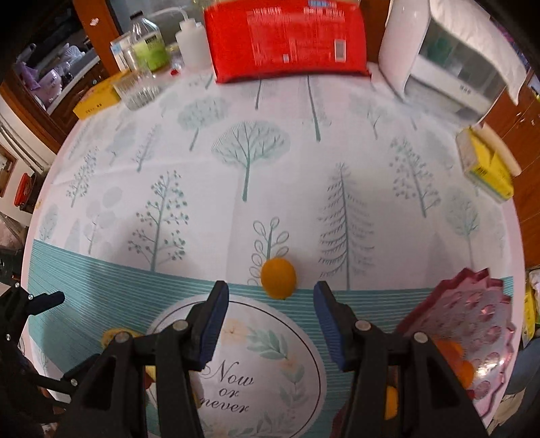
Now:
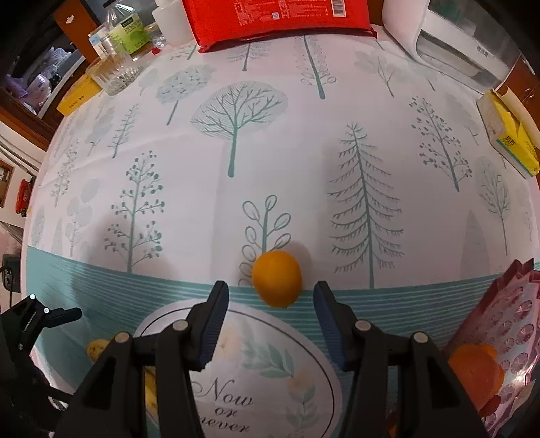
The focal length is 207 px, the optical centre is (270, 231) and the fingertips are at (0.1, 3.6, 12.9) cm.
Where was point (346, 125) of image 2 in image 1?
[335, 164]
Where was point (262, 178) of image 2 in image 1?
[268, 204]
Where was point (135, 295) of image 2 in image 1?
[157, 290]
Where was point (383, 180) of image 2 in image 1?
[361, 209]
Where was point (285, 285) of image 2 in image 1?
[283, 284]
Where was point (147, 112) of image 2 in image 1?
[170, 134]
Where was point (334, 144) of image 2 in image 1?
[325, 180]
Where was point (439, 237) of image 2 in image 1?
[405, 253]
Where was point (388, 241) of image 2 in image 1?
[362, 255]
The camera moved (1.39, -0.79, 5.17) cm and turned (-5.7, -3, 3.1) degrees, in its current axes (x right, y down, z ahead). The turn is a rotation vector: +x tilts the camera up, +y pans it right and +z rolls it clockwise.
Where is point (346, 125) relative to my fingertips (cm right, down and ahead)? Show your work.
Same point in image 1: (335, 164)
Lens distortion: too large to triangulate
Estimated depth ≈ 16.4 cm
Right of the camera ≈ 7.0 cm
Down from the camera ≈ -9.9 cm
Offset = (right, down, depth) − fingertips = (7.0, -9.9, 16.4) − (0.1, 3.6, 12.9) = (6.9, -13.5, 3.5) cm
Between the fingers? no
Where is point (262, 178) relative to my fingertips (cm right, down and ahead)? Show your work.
Same point in image 1: (268, 204)
Lens distortion: small
With the camera's turn undone = (268, 204) rotated by (5.7, 3, -3.1) degrees = (277, 183)
Disparity in x = 277 − 262 = 15 px
Pixels from centre = 277 − 270 = 7 px
Depth = (focal length × move right − pixels from centre × move ahead) / disparity = (207 × 1.39 − 7 × 5.17) / 15 = (287.73 − 36.19) / 15 = 251.54 / 15 = 16.8 cm
Right of the camera = (x − centre x) × depth / focal length = (262 − 270) × 16.8 / 207 = -0.6 cm
Down from the camera = (y − centre y) × depth / focal length = (178 − 231) × 16.8 / 207 = -4.3 cm
Offset = (right, down, depth) − fingertips = (-0.6, -4.3, 16.8) − (0.1, 3.6, 12.9) = (-0.7, -7.9, 3.9) cm
Between the fingers? no
